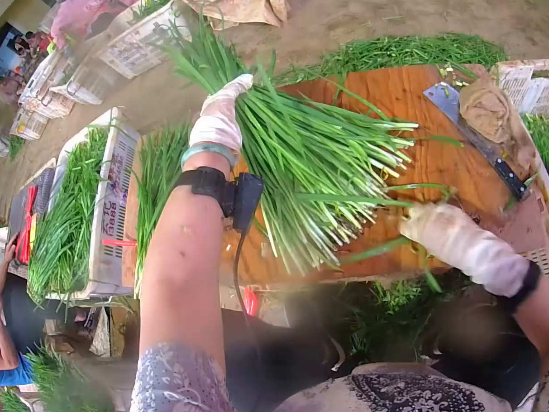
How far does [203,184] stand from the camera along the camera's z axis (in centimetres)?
30.4

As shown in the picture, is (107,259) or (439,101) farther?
(107,259)

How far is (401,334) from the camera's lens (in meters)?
0.611

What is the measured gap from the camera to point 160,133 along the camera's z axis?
2.141 feet

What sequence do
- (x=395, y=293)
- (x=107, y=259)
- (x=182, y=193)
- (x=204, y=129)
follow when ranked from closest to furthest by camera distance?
(x=182, y=193) → (x=204, y=129) → (x=395, y=293) → (x=107, y=259)

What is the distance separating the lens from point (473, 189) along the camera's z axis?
368 mm

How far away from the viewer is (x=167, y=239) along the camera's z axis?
26.0 centimetres

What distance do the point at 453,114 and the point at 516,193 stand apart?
7.19 inches

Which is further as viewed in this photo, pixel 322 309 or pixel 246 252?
pixel 322 309

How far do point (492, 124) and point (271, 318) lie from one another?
0.777 metres

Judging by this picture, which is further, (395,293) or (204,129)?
(395,293)

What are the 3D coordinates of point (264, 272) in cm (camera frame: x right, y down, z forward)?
(-1.8, 11.1, 45.5)

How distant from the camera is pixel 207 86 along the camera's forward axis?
1.233ft

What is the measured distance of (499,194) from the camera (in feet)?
1.149

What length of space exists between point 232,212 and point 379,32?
3.774 ft

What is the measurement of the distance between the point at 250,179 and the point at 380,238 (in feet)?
0.729

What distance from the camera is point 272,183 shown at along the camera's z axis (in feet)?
1.272

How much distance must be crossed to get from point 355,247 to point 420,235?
11.5 centimetres

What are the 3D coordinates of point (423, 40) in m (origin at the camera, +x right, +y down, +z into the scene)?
(0.533, -0.639, 0.798)

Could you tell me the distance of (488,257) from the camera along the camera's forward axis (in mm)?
248

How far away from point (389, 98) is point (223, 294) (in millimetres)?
730

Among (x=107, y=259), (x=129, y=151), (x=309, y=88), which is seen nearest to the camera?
(x=309, y=88)

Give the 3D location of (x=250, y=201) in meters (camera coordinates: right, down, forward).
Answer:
(-0.028, -0.005, 0.331)
